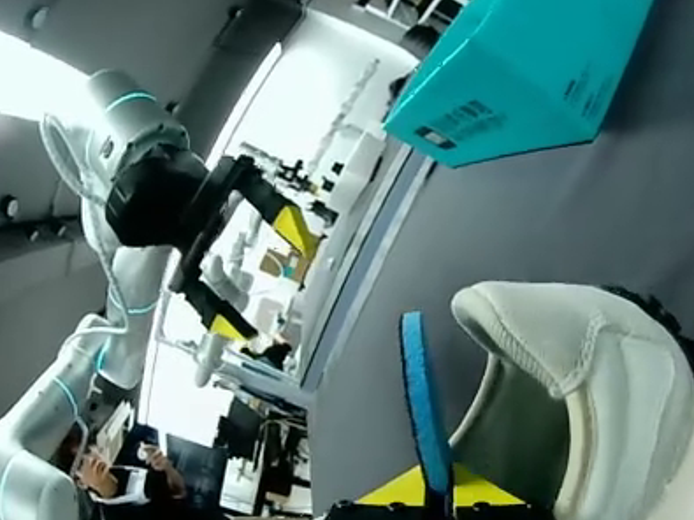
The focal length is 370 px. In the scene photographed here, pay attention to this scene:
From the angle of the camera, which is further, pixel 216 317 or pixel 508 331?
pixel 216 317

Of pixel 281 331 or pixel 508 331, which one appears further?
pixel 281 331

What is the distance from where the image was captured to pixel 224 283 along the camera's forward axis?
1.543 m

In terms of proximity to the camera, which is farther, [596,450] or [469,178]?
[469,178]

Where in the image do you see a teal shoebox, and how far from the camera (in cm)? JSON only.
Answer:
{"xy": [540, 39], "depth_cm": 23.6}

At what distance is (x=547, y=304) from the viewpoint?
0.100m

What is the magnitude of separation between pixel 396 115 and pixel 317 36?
15.793 feet

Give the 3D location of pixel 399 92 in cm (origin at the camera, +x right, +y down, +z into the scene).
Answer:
(52.4, -208.5, 421.3)

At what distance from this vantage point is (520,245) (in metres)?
0.303

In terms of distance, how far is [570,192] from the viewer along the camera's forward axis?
0.865 feet

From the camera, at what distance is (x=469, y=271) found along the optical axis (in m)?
0.377

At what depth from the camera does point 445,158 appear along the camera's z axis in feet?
1.863

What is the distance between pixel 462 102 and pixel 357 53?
15.681 ft

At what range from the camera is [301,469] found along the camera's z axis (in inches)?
160.95

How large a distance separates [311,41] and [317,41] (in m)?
0.071

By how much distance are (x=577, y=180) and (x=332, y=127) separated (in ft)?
12.572

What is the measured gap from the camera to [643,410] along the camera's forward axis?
83 millimetres

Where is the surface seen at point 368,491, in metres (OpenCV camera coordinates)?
(0.013, 0.274, 0.382)

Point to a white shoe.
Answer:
[617,382]
